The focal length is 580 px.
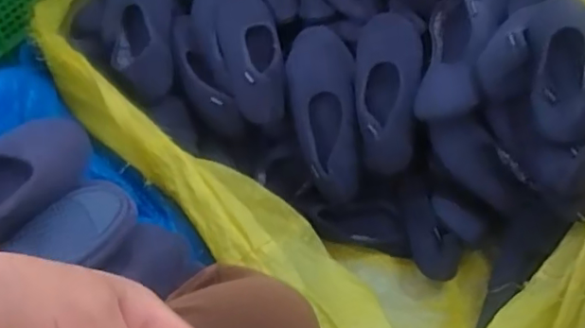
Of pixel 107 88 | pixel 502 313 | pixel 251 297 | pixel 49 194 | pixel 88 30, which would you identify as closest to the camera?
pixel 251 297

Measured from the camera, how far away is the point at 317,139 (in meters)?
0.950

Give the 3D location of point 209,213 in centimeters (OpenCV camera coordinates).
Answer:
(-10.7, 6.4, 74.7)

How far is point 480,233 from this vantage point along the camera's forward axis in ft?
2.985

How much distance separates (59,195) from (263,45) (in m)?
0.455

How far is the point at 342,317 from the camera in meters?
0.705

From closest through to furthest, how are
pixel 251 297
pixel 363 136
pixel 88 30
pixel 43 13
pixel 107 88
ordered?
pixel 251 297 → pixel 107 88 → pixel 363 136 → pixel 43 13 → pixel 88 30

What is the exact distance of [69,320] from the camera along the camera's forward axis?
0.815ft

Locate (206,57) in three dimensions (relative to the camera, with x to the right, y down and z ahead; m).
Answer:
(-0.141, -0.175, 0.944)

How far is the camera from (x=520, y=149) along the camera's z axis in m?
0.897

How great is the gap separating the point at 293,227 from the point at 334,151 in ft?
0.504

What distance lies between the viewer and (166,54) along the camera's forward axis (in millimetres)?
981

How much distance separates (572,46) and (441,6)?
0.745ft

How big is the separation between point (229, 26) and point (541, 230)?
582 mm

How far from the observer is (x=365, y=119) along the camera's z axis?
2.984 ft

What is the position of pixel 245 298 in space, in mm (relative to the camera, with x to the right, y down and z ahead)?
(-32, 92, 395)

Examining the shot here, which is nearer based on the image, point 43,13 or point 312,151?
point 312,151

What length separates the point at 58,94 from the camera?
0.946m

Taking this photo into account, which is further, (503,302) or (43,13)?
(43,13)

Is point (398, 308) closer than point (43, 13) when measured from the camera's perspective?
Yes

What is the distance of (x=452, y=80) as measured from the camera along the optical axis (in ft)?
2.934

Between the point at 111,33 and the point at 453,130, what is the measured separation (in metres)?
0.612

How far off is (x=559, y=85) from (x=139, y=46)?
66.1 centimetres
